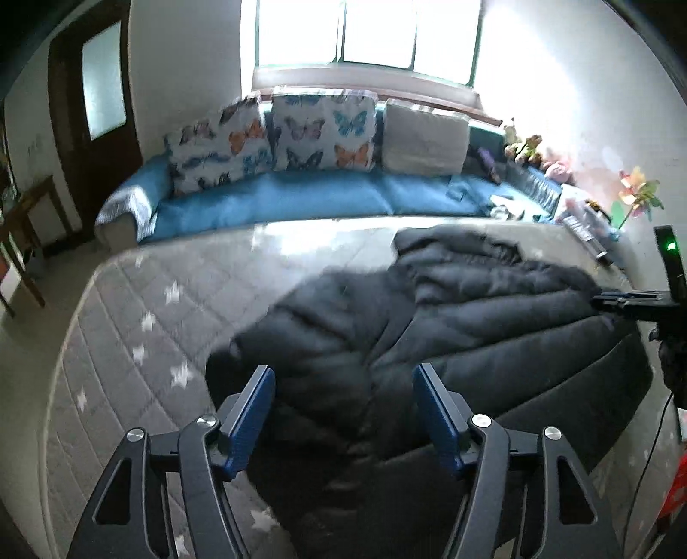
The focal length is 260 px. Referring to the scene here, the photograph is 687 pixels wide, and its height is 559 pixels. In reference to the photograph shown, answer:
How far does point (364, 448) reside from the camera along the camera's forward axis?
150 millimetres

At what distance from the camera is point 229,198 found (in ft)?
4.174

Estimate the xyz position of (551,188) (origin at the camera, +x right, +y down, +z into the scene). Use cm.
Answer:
(165.9, -86.3, 147.1)

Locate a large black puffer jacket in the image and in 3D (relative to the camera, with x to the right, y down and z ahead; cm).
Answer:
(451, 318), at (9.3, 1.8, 21.2)

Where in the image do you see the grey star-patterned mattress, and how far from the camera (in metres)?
[142,310], 0.305 metres

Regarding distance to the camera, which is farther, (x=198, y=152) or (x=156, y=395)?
(x=198, y=152)

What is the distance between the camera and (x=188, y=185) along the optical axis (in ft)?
4.474

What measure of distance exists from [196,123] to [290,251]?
1551 millimetres

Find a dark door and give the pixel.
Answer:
(99,112)

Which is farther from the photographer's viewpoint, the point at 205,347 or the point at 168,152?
the point at 168,152

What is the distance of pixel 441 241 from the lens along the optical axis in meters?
0.292

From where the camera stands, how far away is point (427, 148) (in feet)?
5.310

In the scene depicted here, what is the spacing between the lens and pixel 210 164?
4.424 feet

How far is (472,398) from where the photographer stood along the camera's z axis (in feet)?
0.556

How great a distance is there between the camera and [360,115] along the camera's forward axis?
1426 millimetres

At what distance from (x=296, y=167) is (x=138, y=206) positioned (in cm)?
99.8

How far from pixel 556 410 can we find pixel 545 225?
0.601 m

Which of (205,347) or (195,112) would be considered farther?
(195,112)

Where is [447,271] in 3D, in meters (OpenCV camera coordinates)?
(0.105, -0.026, 0.249)

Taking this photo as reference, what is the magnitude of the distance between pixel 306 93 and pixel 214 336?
164.3 cm
